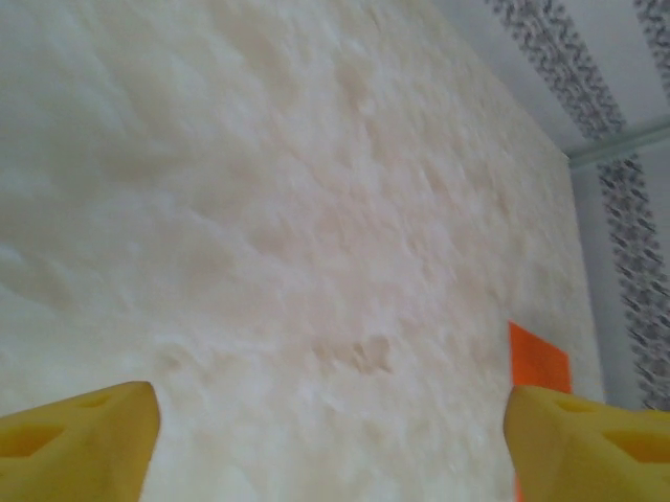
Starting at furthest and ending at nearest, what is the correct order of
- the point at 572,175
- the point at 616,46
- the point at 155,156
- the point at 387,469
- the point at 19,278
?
the point at 572,175 > the point at 616,46 > the point at 387,469 > the point at 155,156 > the point at 19,278

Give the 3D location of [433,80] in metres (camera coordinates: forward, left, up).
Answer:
(0.453, -0.117, 0.193)

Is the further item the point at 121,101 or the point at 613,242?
the point at 613,242

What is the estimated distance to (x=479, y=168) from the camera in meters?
0.49

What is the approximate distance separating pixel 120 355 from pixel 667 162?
0.93 meters

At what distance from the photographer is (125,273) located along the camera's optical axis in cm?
18.6

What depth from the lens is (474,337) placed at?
0.40 metres

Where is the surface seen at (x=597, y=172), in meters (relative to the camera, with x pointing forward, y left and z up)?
(0.819, -0.540, 0.166)

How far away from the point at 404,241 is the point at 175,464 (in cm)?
23.6

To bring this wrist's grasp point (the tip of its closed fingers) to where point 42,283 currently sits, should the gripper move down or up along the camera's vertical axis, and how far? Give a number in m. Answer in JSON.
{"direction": "up", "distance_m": 0.022}

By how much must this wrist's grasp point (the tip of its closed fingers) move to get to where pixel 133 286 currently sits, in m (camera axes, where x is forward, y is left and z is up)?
(0.094, 0.090, 0.020)

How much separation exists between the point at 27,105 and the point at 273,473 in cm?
21.0

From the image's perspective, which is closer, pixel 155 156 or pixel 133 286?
pixel 133 286

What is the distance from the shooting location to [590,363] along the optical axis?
2.123ft

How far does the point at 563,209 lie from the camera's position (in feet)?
2.34

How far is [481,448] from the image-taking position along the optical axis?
14.47 inches

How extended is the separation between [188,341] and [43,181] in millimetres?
94

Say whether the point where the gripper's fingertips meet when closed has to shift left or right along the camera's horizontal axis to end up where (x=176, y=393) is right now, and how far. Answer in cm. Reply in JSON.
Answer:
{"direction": "left", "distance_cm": 7.2}

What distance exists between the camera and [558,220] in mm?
681

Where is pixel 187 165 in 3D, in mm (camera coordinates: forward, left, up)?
(220, 75, 48)

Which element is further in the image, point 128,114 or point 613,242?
point 613,242

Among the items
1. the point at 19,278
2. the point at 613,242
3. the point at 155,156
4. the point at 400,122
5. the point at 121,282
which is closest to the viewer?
the point at 19,278

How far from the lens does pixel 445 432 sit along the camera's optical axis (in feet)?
1.10

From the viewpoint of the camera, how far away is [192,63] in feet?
0.77

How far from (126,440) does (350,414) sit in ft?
0.67

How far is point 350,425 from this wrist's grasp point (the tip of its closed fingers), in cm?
18.6

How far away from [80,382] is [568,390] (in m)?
0.59
